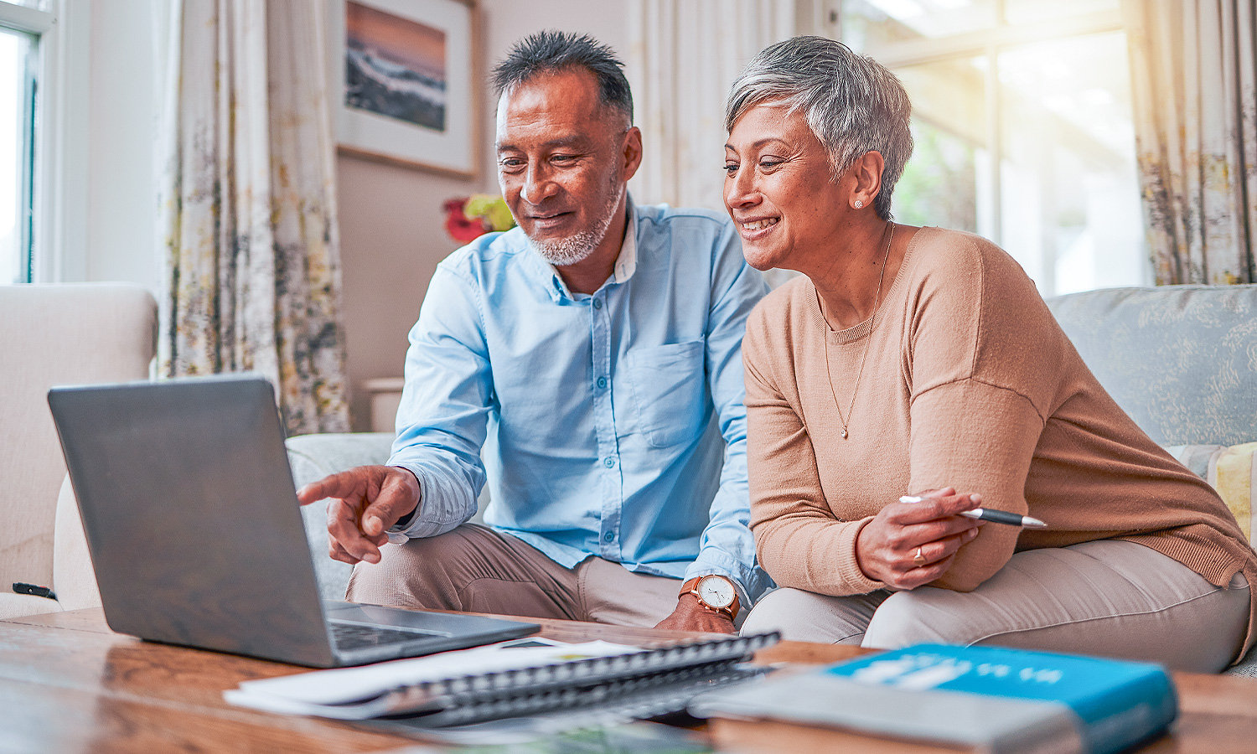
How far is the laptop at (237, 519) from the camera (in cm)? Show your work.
Opposite edges: (50, 393), (531, 632)
Physical span ≈ 41.1 cm
Span in pixels = √((531 − 50)² + (632 − 393)²) = 537 px
Focal length ≈ 1000 px
Depth = focal length × physical span / span in pixels = 1000 × 41.1 / 537 = 76.5 cm
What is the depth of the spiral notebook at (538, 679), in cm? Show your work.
Opposite edges: (264, 707), (780, 634)
Physical span ≈ 30.9 cm
Span in pixels = √((780 − 264)² + (707 − 634)²) = 521 px
Depth = focal length × physical span / span in pixels = 1000 × 30.9 / 521 = 59.3 cm
